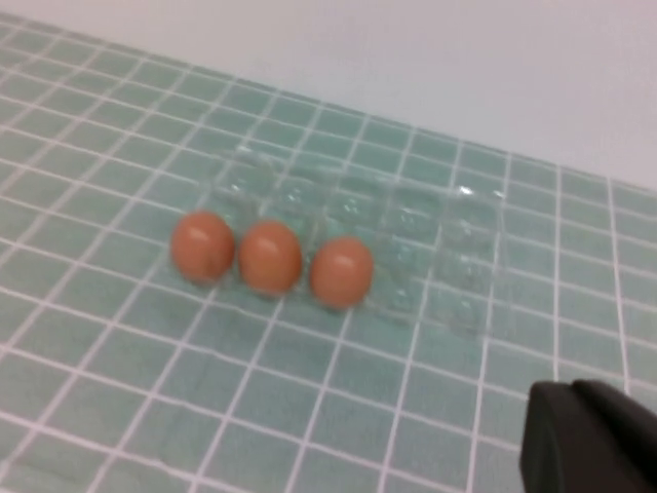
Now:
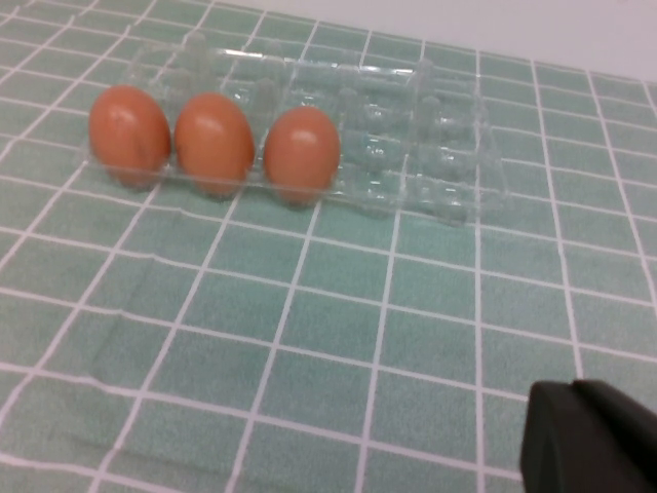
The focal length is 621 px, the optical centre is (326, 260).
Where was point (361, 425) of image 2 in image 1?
out of view
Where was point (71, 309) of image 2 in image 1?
[145, 397]
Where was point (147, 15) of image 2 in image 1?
[220, 103]
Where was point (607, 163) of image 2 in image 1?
[611, 281]
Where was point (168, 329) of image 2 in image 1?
[220, 420]
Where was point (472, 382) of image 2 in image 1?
[464, 489]
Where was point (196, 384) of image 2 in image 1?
[240, 473]
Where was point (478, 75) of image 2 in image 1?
[507, 180]
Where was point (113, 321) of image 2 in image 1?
[178, 410]
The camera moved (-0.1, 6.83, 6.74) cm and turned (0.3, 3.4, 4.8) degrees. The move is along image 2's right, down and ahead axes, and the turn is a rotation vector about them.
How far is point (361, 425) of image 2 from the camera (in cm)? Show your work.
Match in image 1: out of view, so can't triangulate
Estimated depth ≈ 26.4 cm
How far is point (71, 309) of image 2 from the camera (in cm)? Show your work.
Match in image 1: (145, 397)
Lens distortion: small
With the camera's turn undone = (145, 397) rotated by (-0.3, -3.4, -4.8) degrees = (117, 420)
Parallax in y = 420 - 309 = 111 px
Pixels from centre = 420 - 260 = 160 px
Depth = (focal length · move down - pixels from centre · move ahead) / parallax = (621 · 6.83 - 160 · 6.74) / 111 = (4241.43 - 1078.4) / 111 = 3163.03 / 111 = 28.5 cm
